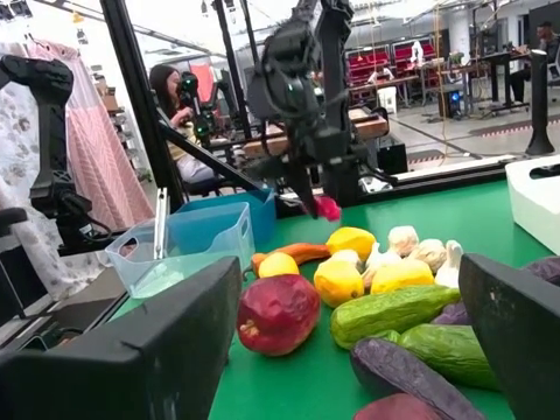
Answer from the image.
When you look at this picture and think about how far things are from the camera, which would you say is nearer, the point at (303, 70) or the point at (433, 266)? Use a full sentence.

Between the point at (303, 70) and the point at (433, 266), the one closer to the camera is the point at (433, 266).

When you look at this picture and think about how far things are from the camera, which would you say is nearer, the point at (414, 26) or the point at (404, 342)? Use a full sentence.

Between the point at (414, 26) and the point at (404, 342), the one closer to the camera is the point at (404, 342).

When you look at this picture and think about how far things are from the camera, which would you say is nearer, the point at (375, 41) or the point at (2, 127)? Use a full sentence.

Between the point at (375, 41) and the point at (2, 127), the one closer to the camera is the point at (2, 127).

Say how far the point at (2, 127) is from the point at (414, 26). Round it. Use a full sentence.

A string stretched from the point at (2, 127) to the point at (414, 26) would measure 4.2 m.

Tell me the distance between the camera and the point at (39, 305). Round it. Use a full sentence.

The point at (39, 305) is at a depth of 3.4 m.

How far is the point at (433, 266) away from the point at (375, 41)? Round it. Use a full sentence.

Going straight from the point at (433, 266) to the point at (375, 41) covers 4.6 m.

